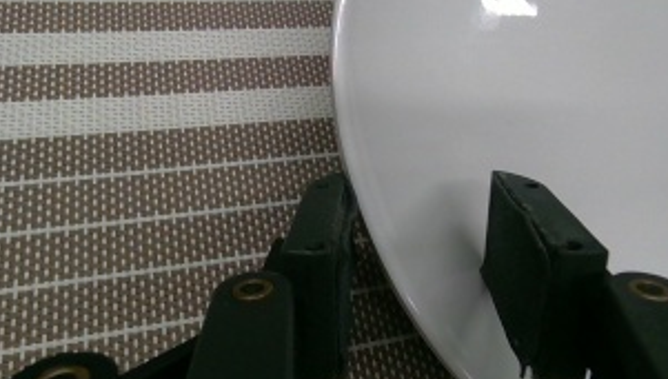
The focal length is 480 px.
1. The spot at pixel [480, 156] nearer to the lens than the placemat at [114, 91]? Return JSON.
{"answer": true}
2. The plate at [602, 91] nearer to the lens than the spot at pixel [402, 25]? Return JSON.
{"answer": false}
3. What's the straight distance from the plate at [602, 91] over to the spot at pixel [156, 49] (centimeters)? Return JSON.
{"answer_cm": 13.1}
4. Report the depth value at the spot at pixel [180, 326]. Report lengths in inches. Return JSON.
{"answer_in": 4.3}
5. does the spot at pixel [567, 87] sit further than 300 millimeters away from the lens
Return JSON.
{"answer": false}
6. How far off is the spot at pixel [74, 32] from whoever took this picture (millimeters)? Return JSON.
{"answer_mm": 140}
